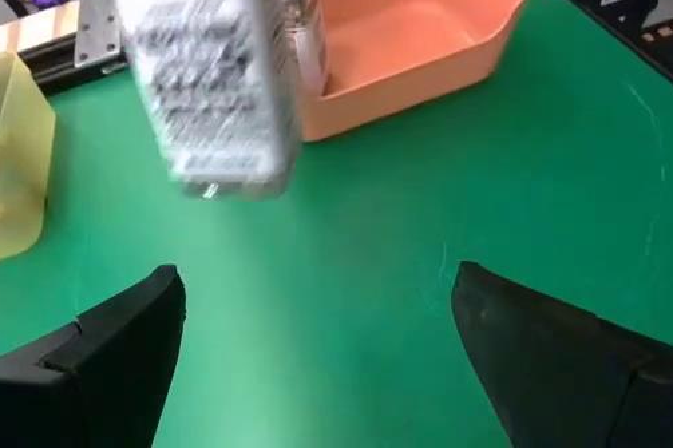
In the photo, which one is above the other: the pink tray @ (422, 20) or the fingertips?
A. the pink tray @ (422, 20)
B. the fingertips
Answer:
A. the pink tray @ (422, 20)
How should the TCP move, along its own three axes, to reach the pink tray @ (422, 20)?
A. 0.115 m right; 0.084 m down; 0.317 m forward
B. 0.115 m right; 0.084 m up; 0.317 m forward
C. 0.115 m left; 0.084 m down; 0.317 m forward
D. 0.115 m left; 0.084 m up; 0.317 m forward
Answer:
B. 0.115 m right; 0.084 m up; 0.317 m forward
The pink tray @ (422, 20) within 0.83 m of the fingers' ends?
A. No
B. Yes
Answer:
B. Yes
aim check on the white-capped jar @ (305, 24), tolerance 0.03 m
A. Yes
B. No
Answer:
B. No
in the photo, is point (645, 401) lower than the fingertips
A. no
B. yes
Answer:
B. yes
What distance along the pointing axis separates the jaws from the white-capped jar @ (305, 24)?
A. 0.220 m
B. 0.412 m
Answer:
A. 0.220 m
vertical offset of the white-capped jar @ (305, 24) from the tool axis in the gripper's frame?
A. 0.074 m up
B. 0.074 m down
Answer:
A. 0.074 m up
